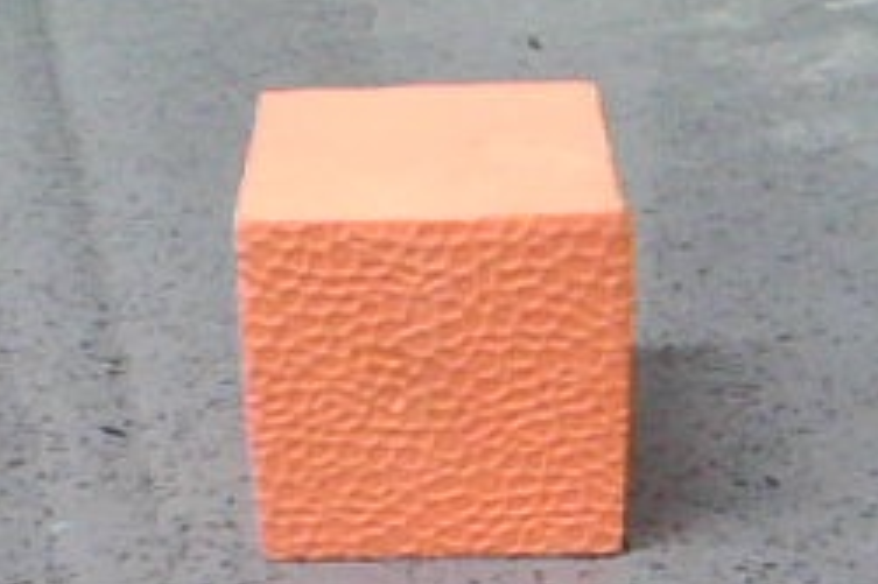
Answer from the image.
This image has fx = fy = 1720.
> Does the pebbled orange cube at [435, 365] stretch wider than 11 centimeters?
No.
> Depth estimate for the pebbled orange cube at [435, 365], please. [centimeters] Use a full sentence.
In this image, the depth of the pebbled orange cube at [435, 365] is roughly 26.2 centimeters.
